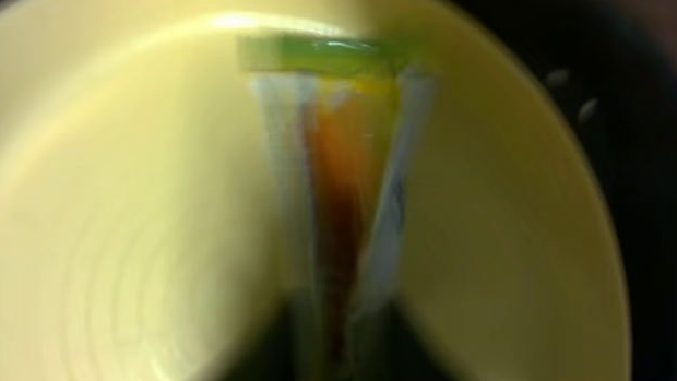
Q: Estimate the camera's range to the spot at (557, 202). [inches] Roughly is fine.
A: 4
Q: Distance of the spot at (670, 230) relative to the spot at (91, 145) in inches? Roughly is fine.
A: 7
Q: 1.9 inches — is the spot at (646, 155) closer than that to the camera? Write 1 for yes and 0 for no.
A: 0
